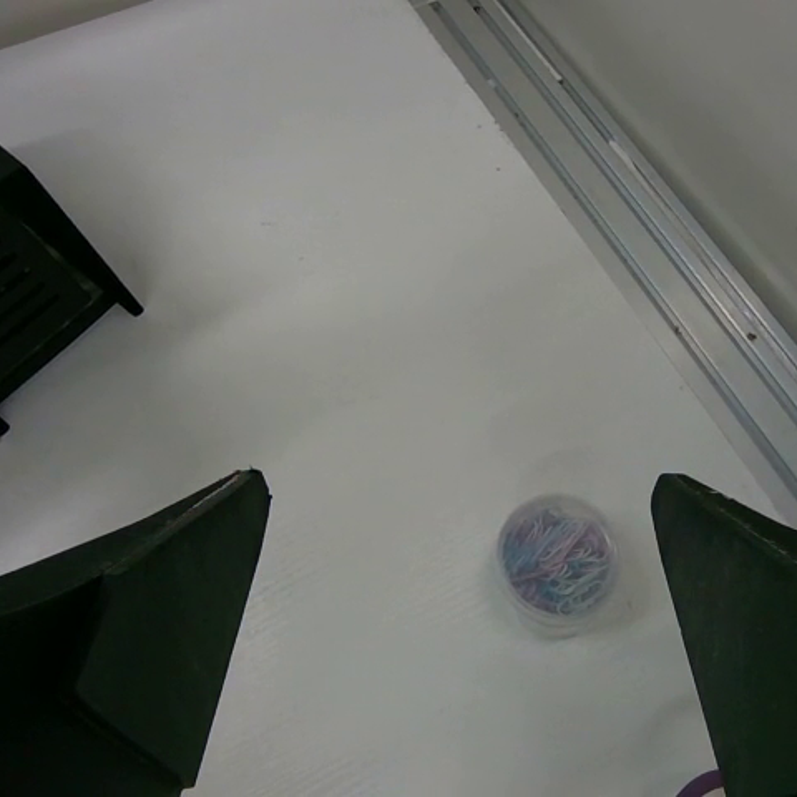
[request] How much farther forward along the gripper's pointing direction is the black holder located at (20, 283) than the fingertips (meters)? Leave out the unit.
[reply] 0.175
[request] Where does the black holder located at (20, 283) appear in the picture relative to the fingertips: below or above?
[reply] above
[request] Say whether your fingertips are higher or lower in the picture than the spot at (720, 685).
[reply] higher
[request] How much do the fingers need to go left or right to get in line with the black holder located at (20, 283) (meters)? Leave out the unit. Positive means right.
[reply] -0.222
